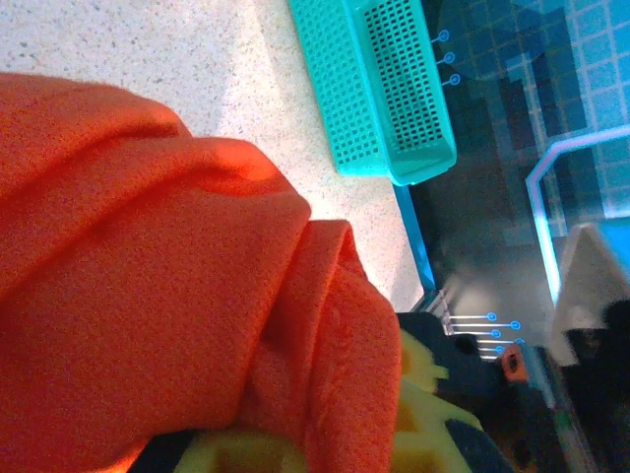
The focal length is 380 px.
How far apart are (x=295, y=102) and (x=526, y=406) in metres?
0.487

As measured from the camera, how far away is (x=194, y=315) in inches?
2.53

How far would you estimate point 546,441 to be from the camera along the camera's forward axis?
0.098m

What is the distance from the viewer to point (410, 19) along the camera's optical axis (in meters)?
0.641

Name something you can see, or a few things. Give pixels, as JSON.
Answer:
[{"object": "orange t-shirt", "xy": [148, 246]}]

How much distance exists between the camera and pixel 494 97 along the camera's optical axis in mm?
622

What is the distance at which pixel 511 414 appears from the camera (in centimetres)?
10.6

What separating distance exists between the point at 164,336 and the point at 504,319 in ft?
2.575

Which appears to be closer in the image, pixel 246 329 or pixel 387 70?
pixel 246 329

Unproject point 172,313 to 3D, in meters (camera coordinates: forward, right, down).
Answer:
(0.064, -0.024, 0.013)

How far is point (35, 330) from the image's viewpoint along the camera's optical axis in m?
0.061

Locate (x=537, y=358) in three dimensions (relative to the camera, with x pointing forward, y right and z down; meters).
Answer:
(0.121, 0.071, 0.039)

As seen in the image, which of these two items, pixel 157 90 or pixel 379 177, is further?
pixel 379 177

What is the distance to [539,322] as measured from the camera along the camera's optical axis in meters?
0.692

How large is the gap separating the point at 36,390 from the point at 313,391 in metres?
0.044

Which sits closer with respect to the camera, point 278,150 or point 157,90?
point 157,90

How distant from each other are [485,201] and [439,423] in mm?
691

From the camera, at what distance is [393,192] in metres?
0.695
